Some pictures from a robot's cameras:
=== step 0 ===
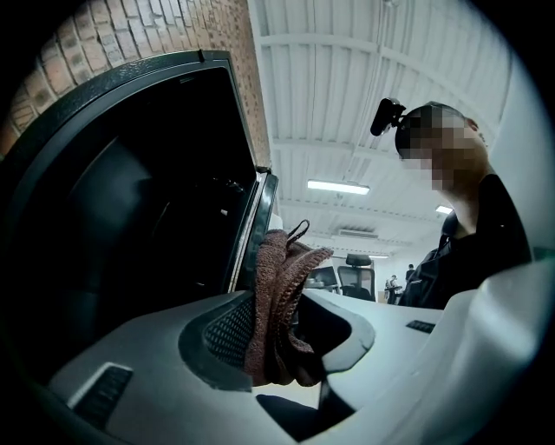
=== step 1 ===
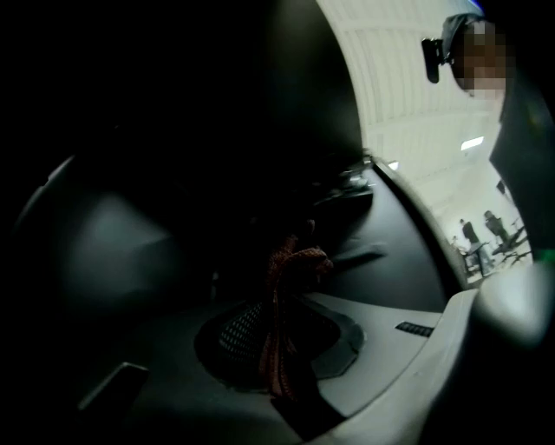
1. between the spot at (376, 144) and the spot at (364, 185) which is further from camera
The spot at (376, 144)
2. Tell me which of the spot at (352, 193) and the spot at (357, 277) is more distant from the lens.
The spot at (352, 193)
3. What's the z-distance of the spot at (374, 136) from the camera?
Roughly 1.59 m
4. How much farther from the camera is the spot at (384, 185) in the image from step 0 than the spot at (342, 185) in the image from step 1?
2.07 m
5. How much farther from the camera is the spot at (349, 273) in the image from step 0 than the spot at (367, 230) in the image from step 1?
1.30 m
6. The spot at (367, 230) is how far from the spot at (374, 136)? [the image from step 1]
Roughly 2.41 m
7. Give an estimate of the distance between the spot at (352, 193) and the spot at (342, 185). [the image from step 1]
Roughly 0.02 m
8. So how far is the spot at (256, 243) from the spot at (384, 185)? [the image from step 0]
Roughly 3.04 m
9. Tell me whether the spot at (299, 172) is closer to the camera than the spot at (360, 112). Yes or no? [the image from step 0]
No
